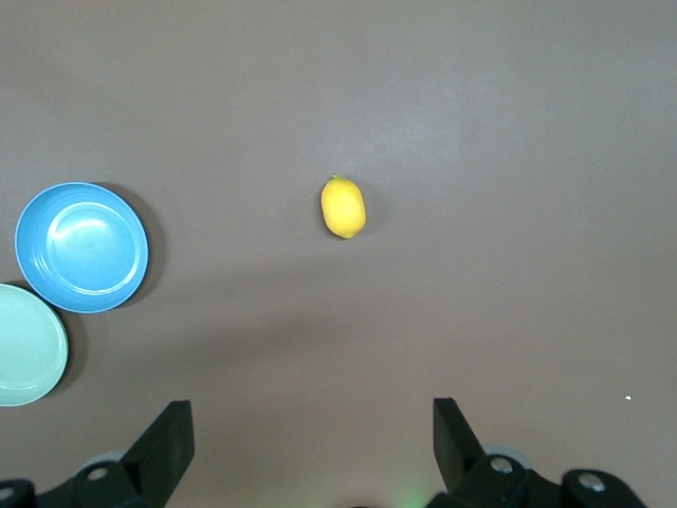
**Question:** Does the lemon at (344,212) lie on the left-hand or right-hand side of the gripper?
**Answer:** Right.

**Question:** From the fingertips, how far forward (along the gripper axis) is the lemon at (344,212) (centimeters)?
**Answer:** Approx. 41.9 centimeters.

